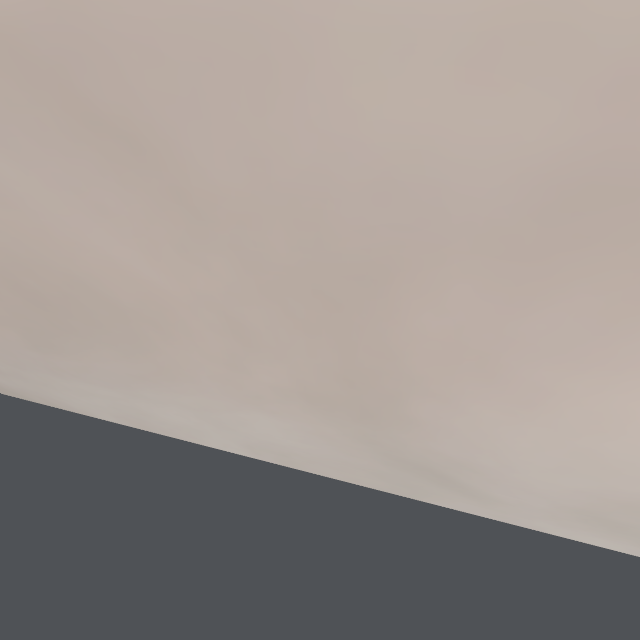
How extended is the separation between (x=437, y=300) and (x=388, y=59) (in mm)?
127

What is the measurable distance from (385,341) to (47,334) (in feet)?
1.291

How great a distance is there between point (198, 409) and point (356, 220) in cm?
39.1

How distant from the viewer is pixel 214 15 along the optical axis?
12.9 centimetres

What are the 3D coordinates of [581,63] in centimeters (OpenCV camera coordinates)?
(8.5, -8.4, 11.5)

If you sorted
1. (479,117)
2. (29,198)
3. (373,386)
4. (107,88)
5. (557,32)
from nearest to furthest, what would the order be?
(557,32) < (479,117) < (107,88) < (29,198) < (373,386)

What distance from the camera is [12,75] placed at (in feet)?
0.550

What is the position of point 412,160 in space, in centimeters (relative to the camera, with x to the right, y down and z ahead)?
(4.0, -6.9, 15.2)

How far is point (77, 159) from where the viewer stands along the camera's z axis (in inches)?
7.77

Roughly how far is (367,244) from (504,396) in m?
0.175

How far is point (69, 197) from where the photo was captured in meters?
0.222

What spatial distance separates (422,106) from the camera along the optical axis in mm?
135

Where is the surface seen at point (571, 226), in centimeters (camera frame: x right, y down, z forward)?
(11.2, -4.2, 15.7)

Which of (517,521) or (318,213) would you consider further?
(517,521)

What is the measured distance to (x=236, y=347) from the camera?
31.9 centimetres

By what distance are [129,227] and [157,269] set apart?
0.121 ft

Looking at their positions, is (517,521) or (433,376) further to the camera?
(517,521)

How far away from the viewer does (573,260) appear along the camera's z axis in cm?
17.0

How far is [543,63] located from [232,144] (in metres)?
0.126

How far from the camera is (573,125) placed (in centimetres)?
12.8

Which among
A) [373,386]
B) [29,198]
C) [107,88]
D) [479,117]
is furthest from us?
[373,386]

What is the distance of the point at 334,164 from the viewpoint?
6.38 inches

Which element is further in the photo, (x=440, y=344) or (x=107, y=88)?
(x=440, y=344)
